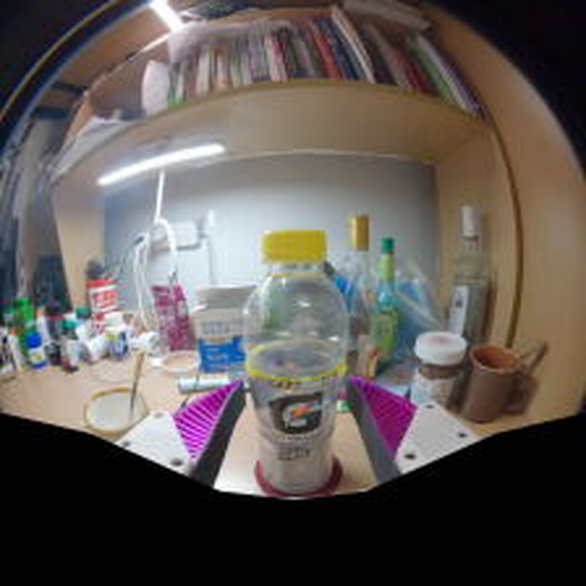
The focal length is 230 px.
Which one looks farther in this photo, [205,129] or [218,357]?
[218,357]

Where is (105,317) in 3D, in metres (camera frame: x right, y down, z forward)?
(-0.433, 0.060, 0.385)

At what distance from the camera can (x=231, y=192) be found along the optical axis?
604mm

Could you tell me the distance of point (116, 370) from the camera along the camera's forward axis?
1.186 feet

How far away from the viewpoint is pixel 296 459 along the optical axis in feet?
0.480

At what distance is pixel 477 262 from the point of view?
12.06 inches

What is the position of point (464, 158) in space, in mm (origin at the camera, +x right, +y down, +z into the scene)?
(355, -279, 305)

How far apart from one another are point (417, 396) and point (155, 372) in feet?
1.587

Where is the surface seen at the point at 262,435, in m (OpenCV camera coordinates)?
(-0.025, 0.114, 0.154)

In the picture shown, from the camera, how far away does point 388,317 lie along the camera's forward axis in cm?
36.4

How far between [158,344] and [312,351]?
48.2 cm

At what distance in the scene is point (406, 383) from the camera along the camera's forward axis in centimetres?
33.9

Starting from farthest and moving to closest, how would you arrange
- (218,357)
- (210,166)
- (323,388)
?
(210,166)
(218,357)
(323,388)

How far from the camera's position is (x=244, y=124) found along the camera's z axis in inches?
11.96

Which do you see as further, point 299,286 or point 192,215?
point 192,215

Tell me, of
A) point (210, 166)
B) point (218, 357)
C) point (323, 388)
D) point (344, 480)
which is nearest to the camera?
point (323, 388)

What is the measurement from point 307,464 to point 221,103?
0.440 m

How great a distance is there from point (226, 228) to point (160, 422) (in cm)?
61.0

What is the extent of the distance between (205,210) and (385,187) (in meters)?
0.538

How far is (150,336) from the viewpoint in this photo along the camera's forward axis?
45.7 centimetres

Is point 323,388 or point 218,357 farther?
point 218,357

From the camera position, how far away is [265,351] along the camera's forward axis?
0.433 feet

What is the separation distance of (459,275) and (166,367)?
0.594 m
